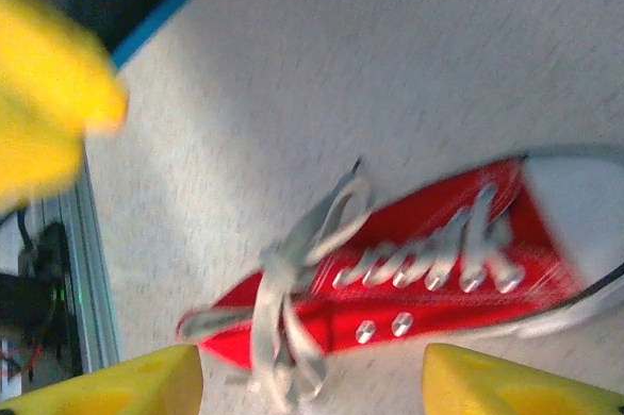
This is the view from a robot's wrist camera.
From the hand's current position, the shoe located at x=522, y=246 is to the right.
Looking down the gripper's axis, the fingertips are behind the shoe located at x=522, y=246 by 4 in.
